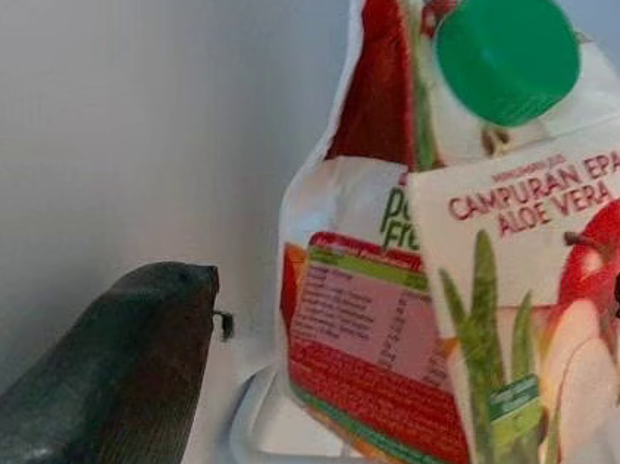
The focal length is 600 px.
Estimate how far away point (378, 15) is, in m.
0.10
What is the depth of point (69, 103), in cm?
8.9
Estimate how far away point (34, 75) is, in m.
0.08
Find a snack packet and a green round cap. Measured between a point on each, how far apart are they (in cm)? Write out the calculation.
Snack packet: at (466, 206), depth: about 10.1 cm
Green round cap: at (506, 44), depth: about 10.2 cm
Gap across the image: about 2.9 cm
Depth gap = 10.2 - 10.1 = 0.1 cm
Total distance = sqrt(gap across the image^2 + depth gap^2) = sqrt(2.9^2 + 0.1^2) = 2.9 cm
